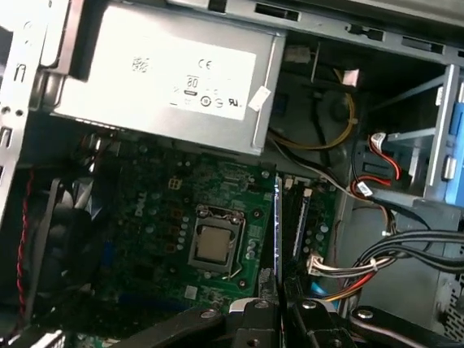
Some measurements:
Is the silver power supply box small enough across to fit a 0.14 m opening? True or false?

True

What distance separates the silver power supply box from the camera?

0.200 m

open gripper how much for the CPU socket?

0.049 m

